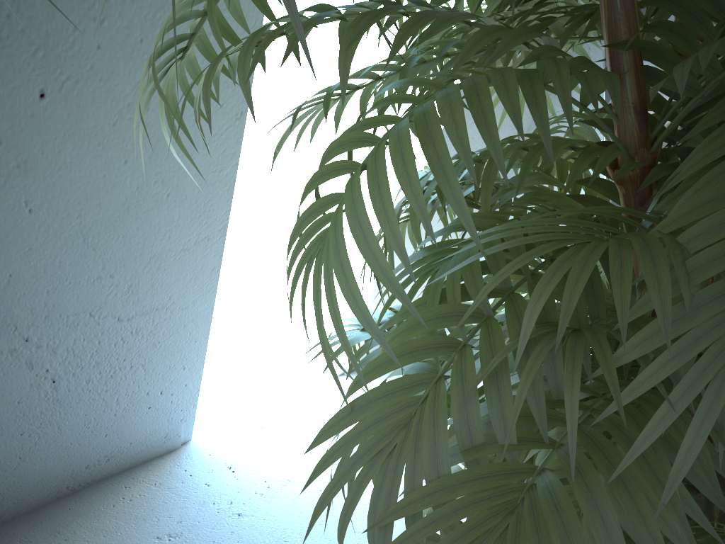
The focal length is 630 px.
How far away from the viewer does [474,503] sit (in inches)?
13.2

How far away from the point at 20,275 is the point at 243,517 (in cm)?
99

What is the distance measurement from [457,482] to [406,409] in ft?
0.18

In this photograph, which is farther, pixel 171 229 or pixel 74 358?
pixel 74 358

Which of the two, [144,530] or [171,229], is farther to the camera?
[144,530]

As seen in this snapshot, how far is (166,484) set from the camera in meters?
2.09

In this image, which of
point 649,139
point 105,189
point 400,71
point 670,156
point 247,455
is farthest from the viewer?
point 247,455

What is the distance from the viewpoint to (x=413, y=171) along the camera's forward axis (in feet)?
1.16

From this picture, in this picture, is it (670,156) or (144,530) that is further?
(144,530)

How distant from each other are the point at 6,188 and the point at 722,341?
1190 mm

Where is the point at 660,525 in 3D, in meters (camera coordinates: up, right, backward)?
(-0.16, 0.19, -0.40)

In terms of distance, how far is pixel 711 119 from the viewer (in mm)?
409

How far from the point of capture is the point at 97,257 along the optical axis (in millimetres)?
1401

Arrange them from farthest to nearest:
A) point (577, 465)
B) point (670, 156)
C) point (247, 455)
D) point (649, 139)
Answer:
point (247, 455) > point (670, 156) > point (649, 139) > point (577, 465)

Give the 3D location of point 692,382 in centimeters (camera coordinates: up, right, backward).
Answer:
(-5, 16, -31)

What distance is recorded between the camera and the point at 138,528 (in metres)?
1.88

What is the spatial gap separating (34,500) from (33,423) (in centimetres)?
46

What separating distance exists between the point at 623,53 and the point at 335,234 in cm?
28

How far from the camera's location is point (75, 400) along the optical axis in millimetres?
1740

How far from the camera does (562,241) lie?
364mm

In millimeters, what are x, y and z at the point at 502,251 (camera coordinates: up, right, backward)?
(14, 96, -430)

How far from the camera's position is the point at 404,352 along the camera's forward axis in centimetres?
39

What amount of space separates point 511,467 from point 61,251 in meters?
1.23
